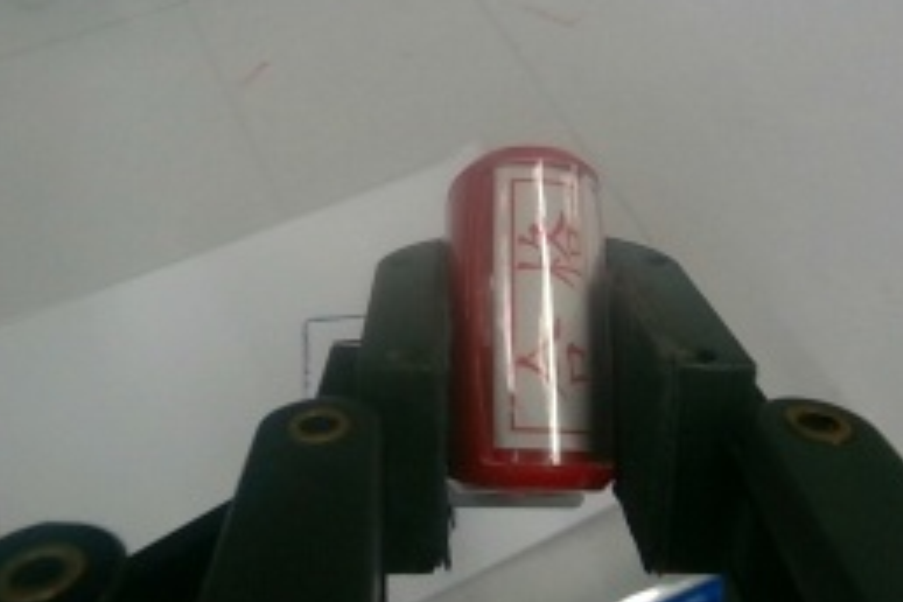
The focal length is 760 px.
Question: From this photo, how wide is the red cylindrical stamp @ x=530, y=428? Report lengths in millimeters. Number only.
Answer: 17

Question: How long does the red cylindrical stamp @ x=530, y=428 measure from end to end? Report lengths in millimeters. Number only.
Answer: 41

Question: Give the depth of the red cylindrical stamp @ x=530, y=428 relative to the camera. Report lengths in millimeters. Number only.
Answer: 85

